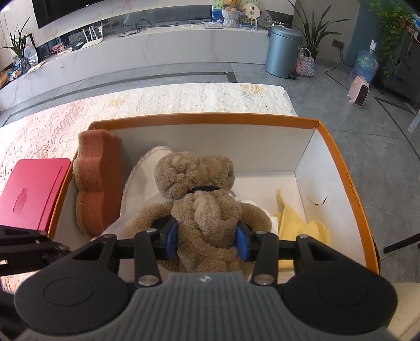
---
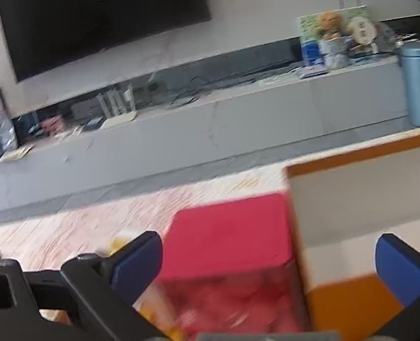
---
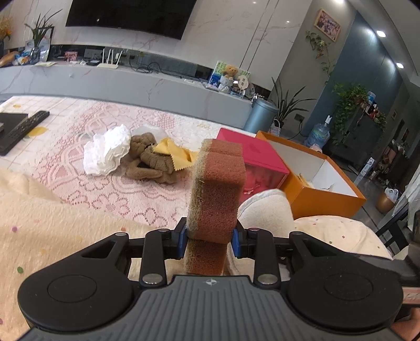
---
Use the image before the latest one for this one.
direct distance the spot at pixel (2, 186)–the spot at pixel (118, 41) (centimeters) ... 115
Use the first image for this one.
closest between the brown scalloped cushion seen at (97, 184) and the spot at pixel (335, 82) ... brown scalloped cushion seen at (97, 184)
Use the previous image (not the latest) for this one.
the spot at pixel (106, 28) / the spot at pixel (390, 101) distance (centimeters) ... 152
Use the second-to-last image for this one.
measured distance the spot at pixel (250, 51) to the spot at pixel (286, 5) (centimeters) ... 32
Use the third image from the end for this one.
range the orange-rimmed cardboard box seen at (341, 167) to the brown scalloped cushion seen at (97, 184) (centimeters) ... 25
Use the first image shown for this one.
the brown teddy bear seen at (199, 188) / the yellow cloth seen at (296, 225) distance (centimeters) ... 17
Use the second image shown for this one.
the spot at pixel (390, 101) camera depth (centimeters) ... 175
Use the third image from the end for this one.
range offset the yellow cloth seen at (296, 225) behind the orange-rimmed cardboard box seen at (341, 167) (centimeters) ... 6
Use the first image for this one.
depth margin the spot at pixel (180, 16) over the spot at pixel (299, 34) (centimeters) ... 21
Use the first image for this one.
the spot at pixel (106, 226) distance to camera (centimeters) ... 18
